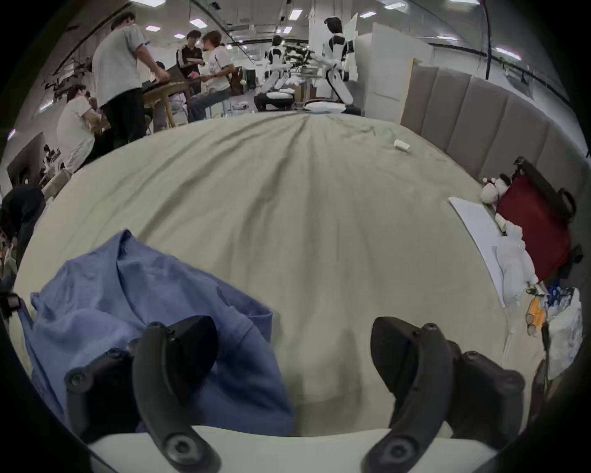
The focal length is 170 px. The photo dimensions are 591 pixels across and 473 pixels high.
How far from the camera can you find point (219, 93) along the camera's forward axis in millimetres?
1329

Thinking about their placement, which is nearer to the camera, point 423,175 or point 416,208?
point 416,208

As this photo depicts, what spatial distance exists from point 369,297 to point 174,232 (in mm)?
215

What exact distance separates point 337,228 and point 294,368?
0.458 feet

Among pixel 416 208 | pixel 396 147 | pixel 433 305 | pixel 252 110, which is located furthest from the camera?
pixel 252 110

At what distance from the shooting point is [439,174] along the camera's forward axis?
31.5cm

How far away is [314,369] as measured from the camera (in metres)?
0.099

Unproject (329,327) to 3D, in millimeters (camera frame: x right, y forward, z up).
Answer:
(26, 120, -69)

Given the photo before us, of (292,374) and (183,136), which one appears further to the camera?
(183,136)

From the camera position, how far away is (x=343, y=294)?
0.138 m

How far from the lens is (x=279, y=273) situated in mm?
149

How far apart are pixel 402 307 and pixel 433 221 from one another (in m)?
0.154

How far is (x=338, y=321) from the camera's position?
0.124 metres

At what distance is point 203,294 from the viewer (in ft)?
0.540

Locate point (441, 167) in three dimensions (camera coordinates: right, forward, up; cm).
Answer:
(40.1, 34.6, 18.9)

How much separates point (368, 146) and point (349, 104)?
199.4cm

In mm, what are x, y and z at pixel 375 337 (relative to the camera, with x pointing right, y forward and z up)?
(70, 126, -87)

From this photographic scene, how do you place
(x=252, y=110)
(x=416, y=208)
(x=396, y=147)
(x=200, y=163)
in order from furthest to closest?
(x=252, y=110) > (x=396, y=147) > (x=200, y=163) > (x=416, y=208)

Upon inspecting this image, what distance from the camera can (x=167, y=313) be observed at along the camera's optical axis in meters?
0.153

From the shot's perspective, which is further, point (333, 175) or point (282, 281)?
point (333, 175)

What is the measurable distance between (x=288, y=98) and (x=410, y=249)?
3.441 meters

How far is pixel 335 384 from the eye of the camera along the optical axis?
9.2 cm

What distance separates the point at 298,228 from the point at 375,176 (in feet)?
0.595
